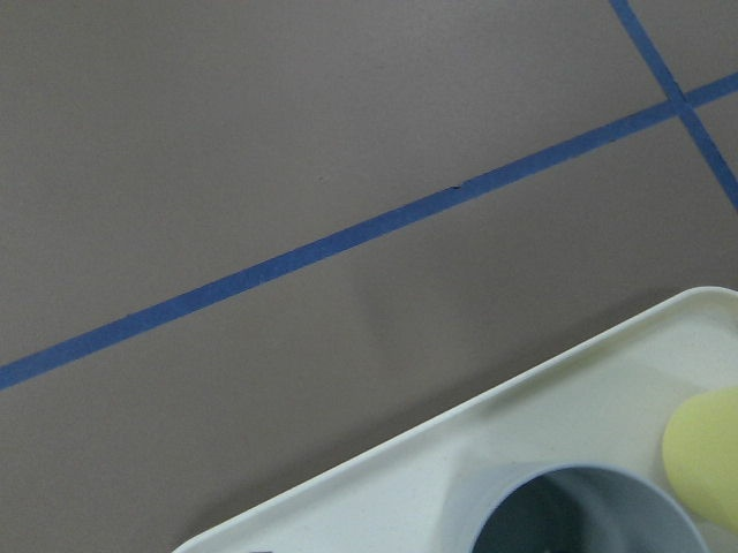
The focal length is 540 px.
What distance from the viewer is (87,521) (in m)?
0.226

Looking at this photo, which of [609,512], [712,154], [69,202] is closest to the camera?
[609,512]

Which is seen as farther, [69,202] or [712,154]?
[712,154]

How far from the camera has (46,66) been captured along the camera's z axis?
0.273m

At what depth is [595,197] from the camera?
0.274 meters

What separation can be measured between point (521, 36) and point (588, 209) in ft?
0.340

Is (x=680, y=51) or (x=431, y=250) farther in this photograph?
(x=680, y=51)

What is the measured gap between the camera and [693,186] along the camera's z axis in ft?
0.913

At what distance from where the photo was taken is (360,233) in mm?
262

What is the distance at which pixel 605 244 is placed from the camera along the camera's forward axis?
26.8 centimetres

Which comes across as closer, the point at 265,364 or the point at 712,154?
the point at 265,364

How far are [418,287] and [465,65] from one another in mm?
126

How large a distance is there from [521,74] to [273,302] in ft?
0.587

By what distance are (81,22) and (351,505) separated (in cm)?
27.8

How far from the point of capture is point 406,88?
28.2 cm

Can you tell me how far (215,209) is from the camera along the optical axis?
0.261 meters

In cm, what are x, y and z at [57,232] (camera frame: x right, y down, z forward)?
(-14.8, -2.3, 25.4)

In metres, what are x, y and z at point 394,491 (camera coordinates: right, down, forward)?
(0.011, 0.092, 0.234)

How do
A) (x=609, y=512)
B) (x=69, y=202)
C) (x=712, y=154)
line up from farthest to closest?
(x=712, y=154) → (x=69, y=202) → (x=609, y=512)

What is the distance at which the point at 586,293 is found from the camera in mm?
262

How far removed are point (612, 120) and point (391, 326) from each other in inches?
6.41

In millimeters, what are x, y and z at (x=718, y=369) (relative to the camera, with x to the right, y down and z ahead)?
(167, 43, 255)

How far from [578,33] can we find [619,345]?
0.565ft
